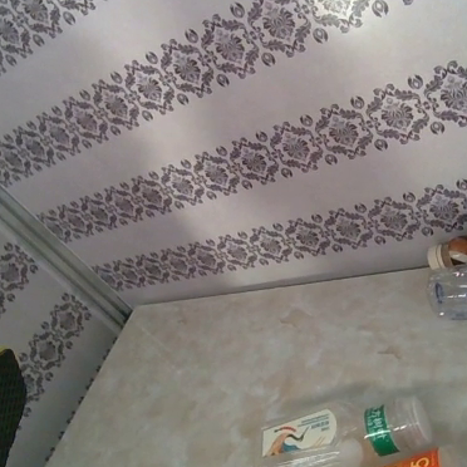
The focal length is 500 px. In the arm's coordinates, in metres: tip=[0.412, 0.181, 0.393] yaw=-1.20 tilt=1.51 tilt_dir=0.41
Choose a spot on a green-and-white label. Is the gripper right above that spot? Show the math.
Green-and-white label: at (379, 436)
Going straight down, the gripper lands: below the image
Error right in the image ≈ -0.085 m
Error up in the image ≈ 0.196 m
Image right, in the arm's axes = (cos(yaw), sin(yaw)) = (cos(-1.20), sin(-1.20)) = (0.362, -0.932)
Image up, in the arm's axes = (-sin(yaw), cos(yaw)) = (0.932, 0.362)
Move = error right × image right + error up × image up = -0.085 × (0.362, -0.932) + 0.196 × (0.932, 0.362) = (0.152, 0.150) m
New position = tip + move = (0.412, 0.181) + (0.152, 0.150) = (0.564, 0.331) m
Distance to move = √(0.152² + 0.150²) = 0.214 m
Lined up (within 0.02 m)? 0.214 ≥ 0.02, so no
